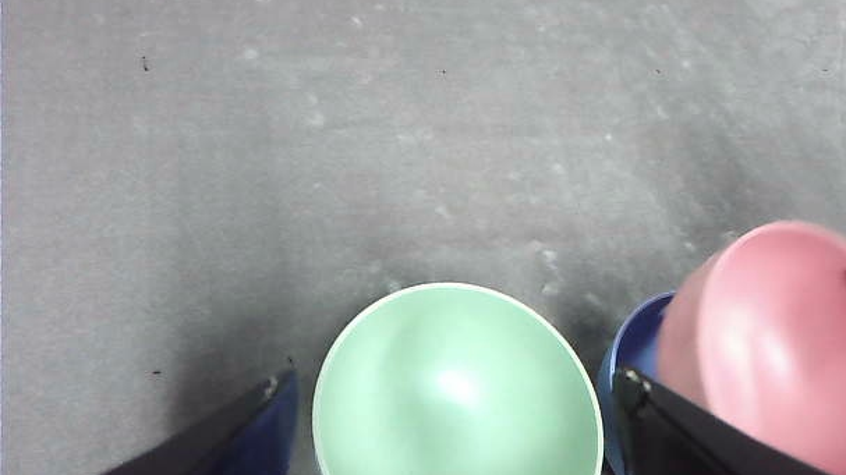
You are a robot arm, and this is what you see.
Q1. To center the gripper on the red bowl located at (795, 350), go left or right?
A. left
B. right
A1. B.

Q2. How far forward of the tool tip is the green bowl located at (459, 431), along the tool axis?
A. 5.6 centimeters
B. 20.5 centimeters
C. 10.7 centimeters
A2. B.

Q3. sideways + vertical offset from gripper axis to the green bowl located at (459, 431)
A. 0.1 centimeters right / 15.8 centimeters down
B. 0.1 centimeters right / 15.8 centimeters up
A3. A.

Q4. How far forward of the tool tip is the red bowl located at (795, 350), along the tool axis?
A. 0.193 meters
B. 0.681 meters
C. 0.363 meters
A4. A.

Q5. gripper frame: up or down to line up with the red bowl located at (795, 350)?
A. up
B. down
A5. B.

